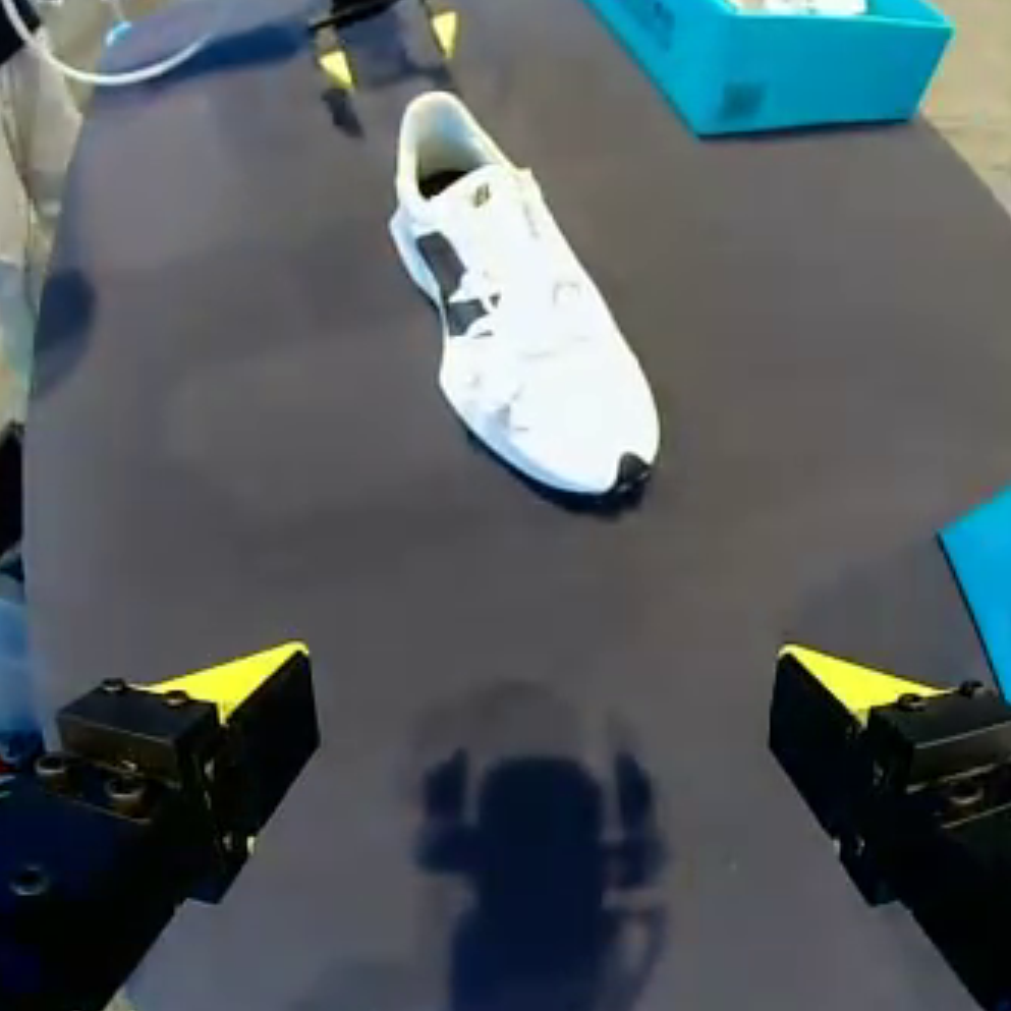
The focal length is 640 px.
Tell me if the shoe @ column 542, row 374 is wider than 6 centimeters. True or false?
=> True.
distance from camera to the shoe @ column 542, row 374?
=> 35.9 centimeters.
